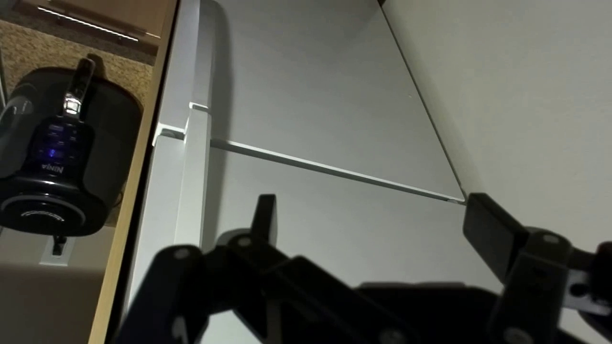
1. Point [43, 115] is how far from the camera in mm? Use a full sentence.
Along the camera's viewing axis, point [43, 115] is 723 millimeters out.
2. Point [75, 279] is how far from the camera in mm? Use a full sentence.
Along the camera's viewing axis, point [75, 279] is 1100 millimeters out.
3. Point [7, 248] is how far from the camera in mm? Use a full sentence.
Along the camera's viewing axis, point [7, 248] is 1052 millimeters out.
4. Point [444, 32] is how far from the camera in mm? Use a full sentence.
Along the camera's viewing axis, point [444, 32] is 1210 millimeters out.
5. Point [367, 250] is how far from the camera in mm? Use a full sentence.
Along the camera's viewing axis, point [367, 250] is 652 millimeters out.
